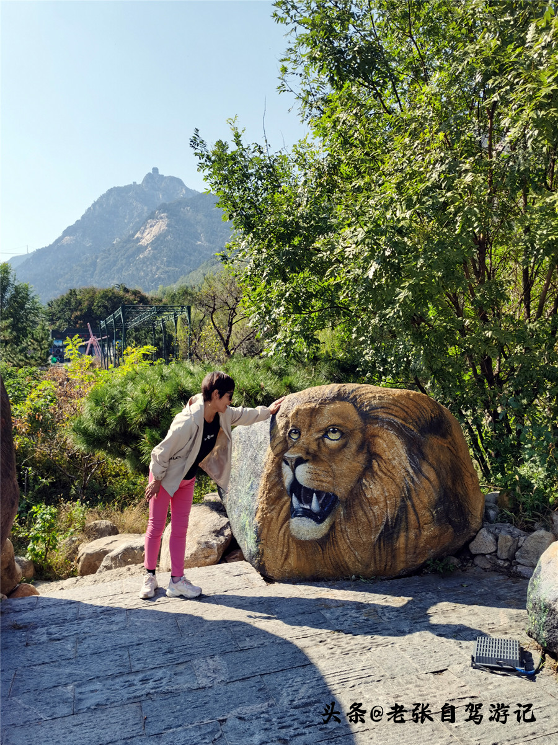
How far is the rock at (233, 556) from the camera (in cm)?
471.5
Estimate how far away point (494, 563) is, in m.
4.28
